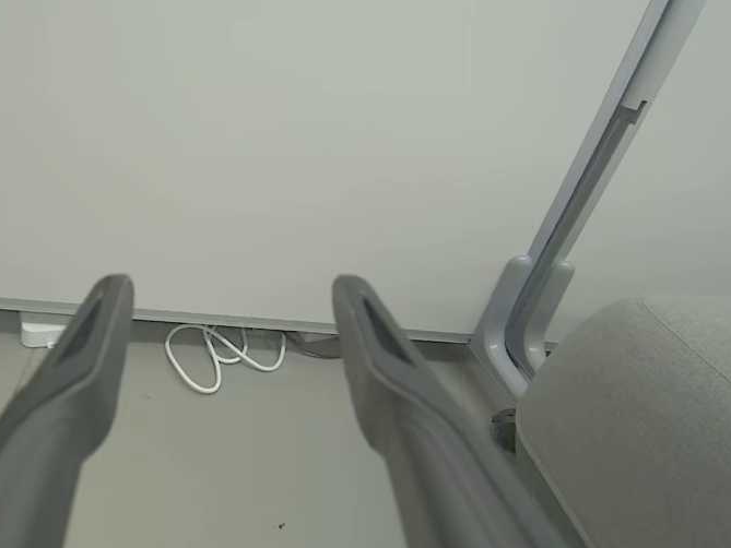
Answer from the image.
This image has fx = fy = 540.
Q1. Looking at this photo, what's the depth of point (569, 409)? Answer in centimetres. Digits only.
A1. 66.2

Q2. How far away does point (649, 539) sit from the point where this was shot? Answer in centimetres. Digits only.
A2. 54.6

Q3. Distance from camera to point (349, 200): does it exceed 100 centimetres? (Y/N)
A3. N

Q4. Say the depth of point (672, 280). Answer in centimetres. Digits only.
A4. 104.0

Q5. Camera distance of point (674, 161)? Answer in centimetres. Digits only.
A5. 89.3

